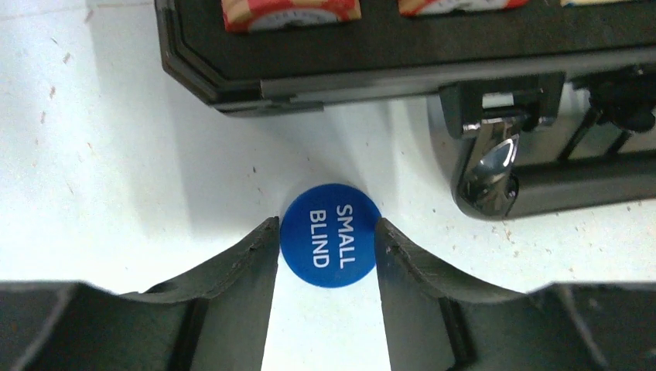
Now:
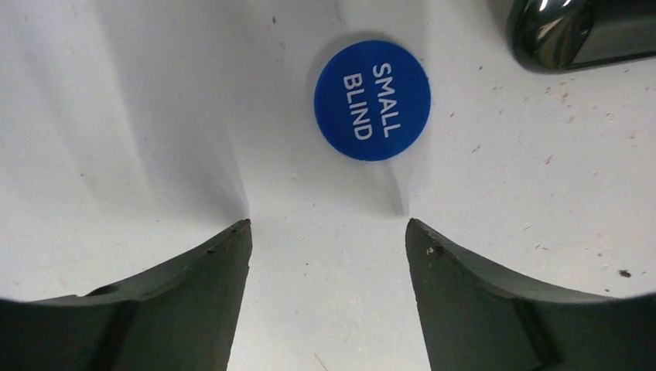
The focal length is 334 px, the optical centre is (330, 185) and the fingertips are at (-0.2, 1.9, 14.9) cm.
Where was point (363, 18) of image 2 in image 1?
[329, 165]
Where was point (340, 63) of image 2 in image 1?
[307, 200]
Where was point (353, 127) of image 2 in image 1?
[313, 256]
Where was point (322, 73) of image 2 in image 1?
[289, 207]
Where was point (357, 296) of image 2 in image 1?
out of view
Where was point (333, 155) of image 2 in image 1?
[292, 278]
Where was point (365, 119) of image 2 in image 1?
[324, 249]
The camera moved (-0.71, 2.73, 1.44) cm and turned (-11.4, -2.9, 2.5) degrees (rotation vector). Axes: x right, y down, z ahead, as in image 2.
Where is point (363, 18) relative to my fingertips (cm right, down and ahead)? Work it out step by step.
Match in image 1: (329, 165)
Lens distortion: small
Without the rotation = (329, 165) rotated by (11.4, 2.9, -2.5) degrees = (344, 96)
Parallax in y = 96 - 18 = 78 px
Pixels from centre = 96 - 185 = -89 px
Depth = (focal length * move down - pixels from centre * move ahead) / parallax = (334 * 2.73 - (-89) * 1.44) / 78 = (911.82 - (-128.16)) / 78 = 1039.98 / 78 = 13.3 cm
Right of the camera = (x - centre x) * depth / focal length = (363 - 330) * 13.3 / 334 = 1.3 cm
Down from the camera = (y - centre y) * depth / focal length = (18 - 185) * 13.3 / 334 = -6.6 cm
Offset = (right, down, depth) - fingertips = (1.3, -6.6, 13.3) - (-0.2, 1.9, 14.9) = (1.5, -8.5, -1.6) cm
Is that point where the fingertips would close? no
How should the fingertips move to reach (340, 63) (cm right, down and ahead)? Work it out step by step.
Match in image 1: (307, 200)
Lens distortion: small
Without the rotation = (307, 200) rotated by (11.4, 2.9, -2.5) degrees = (323, 134)
Parallax in y = 134 - 63 = 71 px
Pixels from centre = 134 - 185 = -51 px
Depth = (focal length * move down - pixels from centre * move ahead) / parallax = (334 * 2.73 - (-51) * 1.44) / 71 = (911.82 - (-73.44)) / 71 = 985.26 / 71 = 13.9 cm
Right of the camera = (x - centre x) * depth / focal length = (340 - 330) * 13.9 / 334 = 0.4 cm
Down from the camera = (y - centre y) * depth / focal length = (63 - 185) * 13.9 / 334 = -5.1 cm
Offset = (right, down, depth) - fingertips = (0.4, -5.1, 13.9) - (-0.2, 1.9, 14.9) = (0.6, -7.0, -1.0) cm
Is that point where the fingertips would close? no
